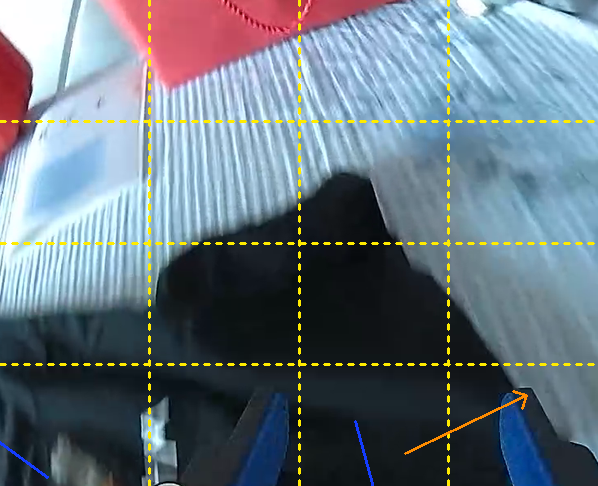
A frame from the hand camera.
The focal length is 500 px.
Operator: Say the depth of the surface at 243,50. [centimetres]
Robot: Roughly 43 centimetres.
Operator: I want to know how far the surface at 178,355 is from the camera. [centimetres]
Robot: The depth is 27 centimetres.
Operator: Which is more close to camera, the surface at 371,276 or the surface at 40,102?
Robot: I'd say the surface at 371,276.
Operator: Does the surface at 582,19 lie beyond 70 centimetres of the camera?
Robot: no
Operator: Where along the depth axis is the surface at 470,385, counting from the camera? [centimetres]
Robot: 21 centimetres or so.
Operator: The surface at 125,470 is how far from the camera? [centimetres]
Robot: 26 centimetres from the camera.
